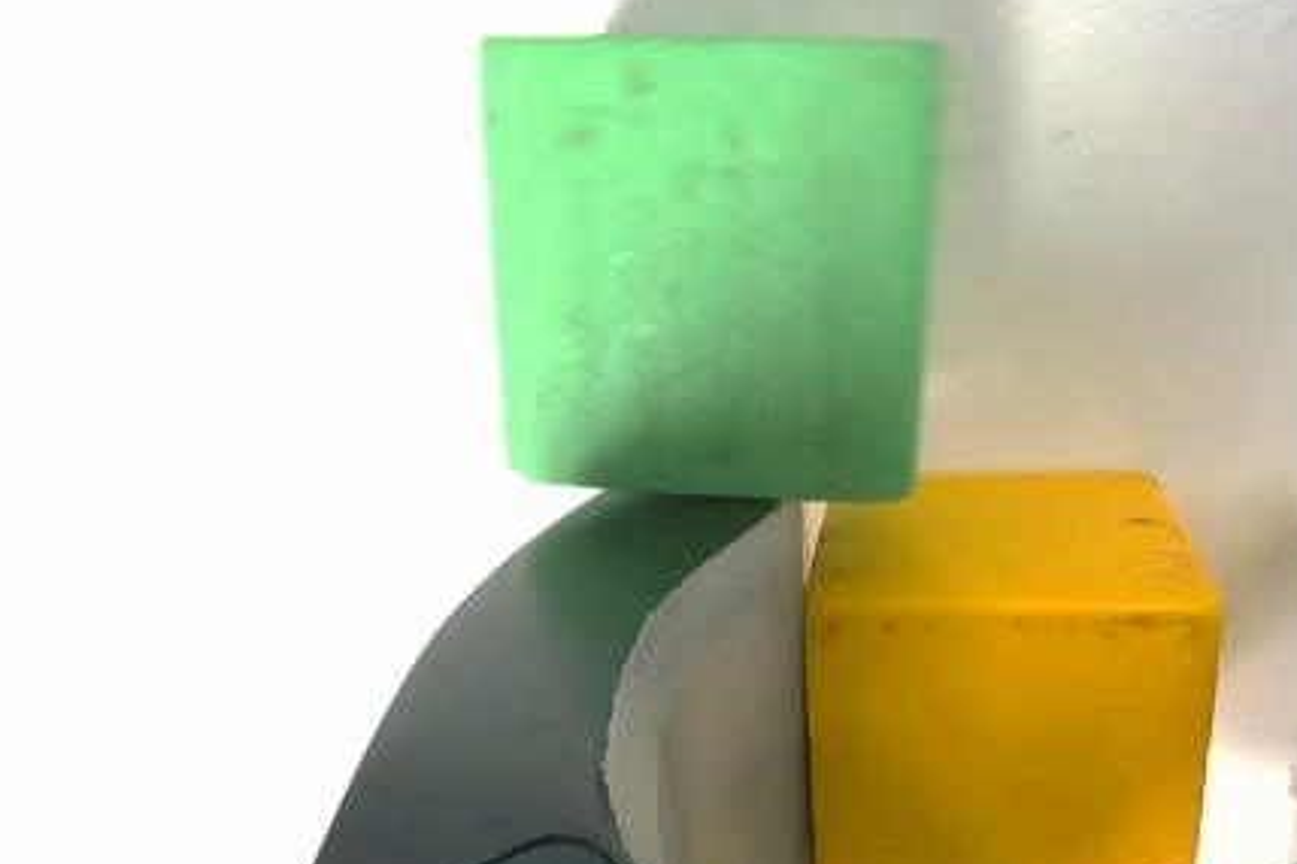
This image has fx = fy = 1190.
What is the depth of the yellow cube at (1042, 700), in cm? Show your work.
Actual size ≈ 3.7 cm
Edges: (810, 700), (1210, 700)
Apparent size = 1210 - 810 = 400 px
Distance = focal length * actual size / apparent size = 1190 * 3.7 / 400 = 11.0 cm
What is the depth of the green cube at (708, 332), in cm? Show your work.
Actual size ≈ 3.8 cm
Edges: (706, 494), (712, 42)
Apparent size = sqrt((712 - 706)^2 + (494 - 42)^2) = 452 px
Distance = focal length * actual size / apparent size = 1190 * 3.8 / 452 = 10.0 cm
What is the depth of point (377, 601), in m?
0.165
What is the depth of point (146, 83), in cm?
14.0
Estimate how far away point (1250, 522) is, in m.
0.148
